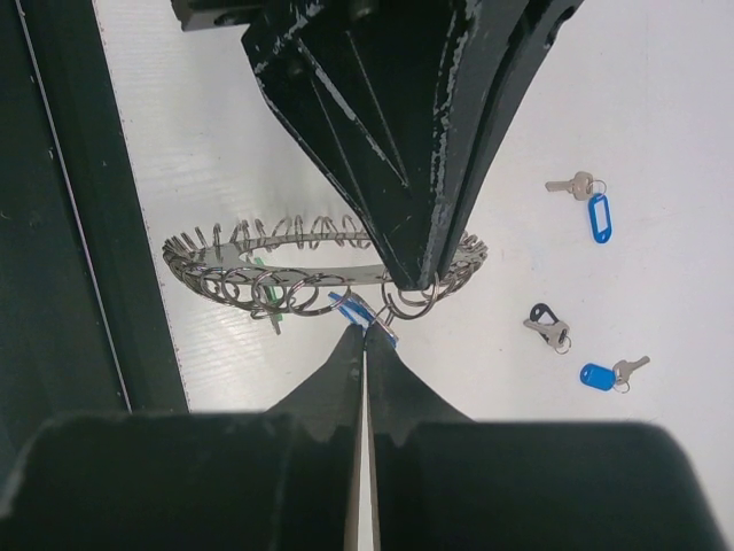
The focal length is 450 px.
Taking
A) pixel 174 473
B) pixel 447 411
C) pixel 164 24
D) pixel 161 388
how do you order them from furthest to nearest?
pixel 161 388 > pixel 164 24 > pixel 447 411 > pixel 174 473

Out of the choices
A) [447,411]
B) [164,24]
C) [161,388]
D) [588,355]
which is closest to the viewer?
[447,411]

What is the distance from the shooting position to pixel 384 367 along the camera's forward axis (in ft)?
0.345

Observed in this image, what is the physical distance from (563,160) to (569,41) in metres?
0.097

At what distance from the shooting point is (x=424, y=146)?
10.8 cm

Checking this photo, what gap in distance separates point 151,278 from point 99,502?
285mm

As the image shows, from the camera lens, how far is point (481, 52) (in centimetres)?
9.0

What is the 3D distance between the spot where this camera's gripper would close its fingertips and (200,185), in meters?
0.192

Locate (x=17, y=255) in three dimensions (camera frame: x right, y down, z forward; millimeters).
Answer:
(-202, -15, 255)

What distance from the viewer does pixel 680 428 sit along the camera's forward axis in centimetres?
51.6

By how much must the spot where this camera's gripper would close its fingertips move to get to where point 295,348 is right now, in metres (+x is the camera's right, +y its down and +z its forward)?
(-0.052, 0.031, 0.179)

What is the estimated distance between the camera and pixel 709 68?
0.441 meters

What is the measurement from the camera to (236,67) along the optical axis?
284 mm

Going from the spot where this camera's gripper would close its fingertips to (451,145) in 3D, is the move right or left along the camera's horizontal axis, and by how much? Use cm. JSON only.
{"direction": "right", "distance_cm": 2.1}

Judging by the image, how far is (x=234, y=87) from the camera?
0.935ft

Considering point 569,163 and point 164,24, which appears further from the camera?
point 569,163

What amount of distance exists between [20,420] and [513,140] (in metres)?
0.400

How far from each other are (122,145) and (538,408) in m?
0.405

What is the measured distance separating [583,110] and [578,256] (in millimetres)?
130

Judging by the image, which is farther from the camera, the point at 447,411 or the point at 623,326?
the point at 623,326

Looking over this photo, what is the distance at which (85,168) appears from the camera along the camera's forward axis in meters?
0.263

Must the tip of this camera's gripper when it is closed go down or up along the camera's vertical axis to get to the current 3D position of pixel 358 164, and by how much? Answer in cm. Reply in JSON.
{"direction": "up", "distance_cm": 5.1}

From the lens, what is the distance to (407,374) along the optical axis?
0.099 meters

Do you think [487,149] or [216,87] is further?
[216,87]

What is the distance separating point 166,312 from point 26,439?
0.110m

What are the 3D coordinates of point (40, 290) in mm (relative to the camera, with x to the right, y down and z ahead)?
(-194, 6, 262)

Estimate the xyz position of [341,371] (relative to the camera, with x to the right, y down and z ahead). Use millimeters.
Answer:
(-6, 20, 102)
